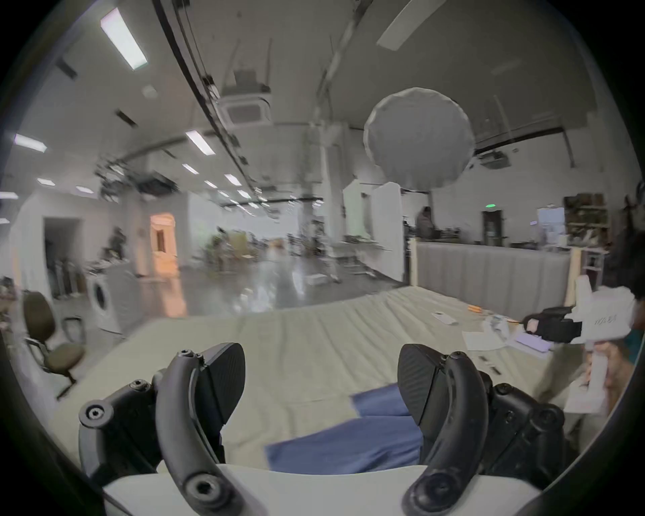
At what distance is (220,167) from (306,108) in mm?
4153

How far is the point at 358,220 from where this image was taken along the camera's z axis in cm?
430.3

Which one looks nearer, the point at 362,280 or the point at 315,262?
the point at 362,280

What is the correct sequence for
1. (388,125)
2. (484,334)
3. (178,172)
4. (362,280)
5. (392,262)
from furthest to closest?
1. (178,172)
2. (362,280)
3. (392,262)
4. (388,125)
5. (484,334)

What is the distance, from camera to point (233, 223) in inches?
280.19

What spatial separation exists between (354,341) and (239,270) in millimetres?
5755

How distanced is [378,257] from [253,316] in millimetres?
3269

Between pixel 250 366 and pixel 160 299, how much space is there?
394.7 cm

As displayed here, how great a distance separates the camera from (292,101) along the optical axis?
14.827 feet

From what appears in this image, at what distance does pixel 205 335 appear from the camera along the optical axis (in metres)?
0.820

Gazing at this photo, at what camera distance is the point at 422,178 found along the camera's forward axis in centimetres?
131.2

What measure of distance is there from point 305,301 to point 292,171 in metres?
7.366

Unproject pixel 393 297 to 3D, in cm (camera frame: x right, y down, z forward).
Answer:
(48.4, 26.3, 124.2)

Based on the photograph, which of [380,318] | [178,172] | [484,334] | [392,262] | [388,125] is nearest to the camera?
[484,334]

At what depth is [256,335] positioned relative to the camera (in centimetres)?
84.3

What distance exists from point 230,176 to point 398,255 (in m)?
7.347

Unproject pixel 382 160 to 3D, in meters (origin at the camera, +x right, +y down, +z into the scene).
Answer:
(0.474, -0.775, 1.338)

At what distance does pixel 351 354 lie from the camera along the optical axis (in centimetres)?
66.0

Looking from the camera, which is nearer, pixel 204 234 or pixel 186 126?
pixel 186 126

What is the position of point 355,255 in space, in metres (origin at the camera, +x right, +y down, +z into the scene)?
(0.939, -0.105, 5.359)

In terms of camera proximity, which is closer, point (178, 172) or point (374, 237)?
point (374, 237)

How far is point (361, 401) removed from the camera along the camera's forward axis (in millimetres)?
426

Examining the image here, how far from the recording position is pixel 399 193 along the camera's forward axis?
2796mm
